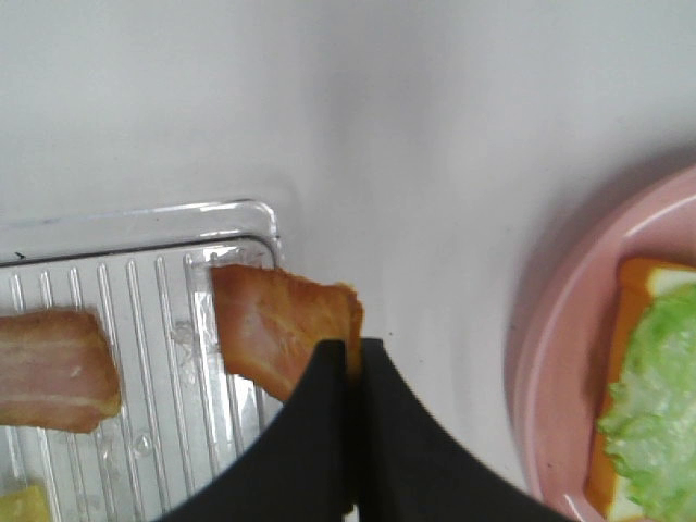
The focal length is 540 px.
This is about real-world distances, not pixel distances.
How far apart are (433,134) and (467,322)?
0.082 meters

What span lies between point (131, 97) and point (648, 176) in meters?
0.215

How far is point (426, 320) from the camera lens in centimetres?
23.0

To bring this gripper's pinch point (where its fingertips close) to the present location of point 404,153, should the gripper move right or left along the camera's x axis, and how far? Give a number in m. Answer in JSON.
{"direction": "right", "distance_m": 0.024}

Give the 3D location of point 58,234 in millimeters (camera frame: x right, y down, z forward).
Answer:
(-112, -1, 210)

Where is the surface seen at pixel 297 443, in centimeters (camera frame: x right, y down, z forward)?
(-0.7, 3.0, 7.7)

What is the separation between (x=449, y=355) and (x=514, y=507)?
0.175 m

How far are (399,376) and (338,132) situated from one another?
0.137 meters

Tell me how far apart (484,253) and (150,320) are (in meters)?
0.141

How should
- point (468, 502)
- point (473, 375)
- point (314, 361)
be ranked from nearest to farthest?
point (468, 502), point (314, 361), point (473, 375)

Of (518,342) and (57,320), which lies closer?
(57,320)

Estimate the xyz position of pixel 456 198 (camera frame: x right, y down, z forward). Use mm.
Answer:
(46, -16, 225)

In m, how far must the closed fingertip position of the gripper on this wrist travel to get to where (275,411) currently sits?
0.118

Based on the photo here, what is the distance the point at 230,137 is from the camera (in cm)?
21.3

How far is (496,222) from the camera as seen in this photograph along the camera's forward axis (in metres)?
0.228

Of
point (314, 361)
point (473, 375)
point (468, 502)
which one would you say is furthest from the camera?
point (473, 375)

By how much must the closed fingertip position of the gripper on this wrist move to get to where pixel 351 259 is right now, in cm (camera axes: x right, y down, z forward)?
(0.2, -2.2, 10.3)

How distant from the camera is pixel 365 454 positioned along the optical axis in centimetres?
8.5

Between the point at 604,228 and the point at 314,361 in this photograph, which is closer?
the point at 314,361

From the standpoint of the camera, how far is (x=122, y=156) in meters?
0.210

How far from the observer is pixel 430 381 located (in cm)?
23.4

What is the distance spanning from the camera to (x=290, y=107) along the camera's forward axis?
214 millimetres

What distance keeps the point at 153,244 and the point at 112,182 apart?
2.8 centimetres

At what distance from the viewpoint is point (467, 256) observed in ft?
0.749

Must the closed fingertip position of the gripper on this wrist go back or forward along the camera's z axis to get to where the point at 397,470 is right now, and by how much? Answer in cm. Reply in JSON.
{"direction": "back", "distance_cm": 5.1}

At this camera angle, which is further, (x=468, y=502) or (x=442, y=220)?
(x=442, y=220)

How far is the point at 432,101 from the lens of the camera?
0.219 meters
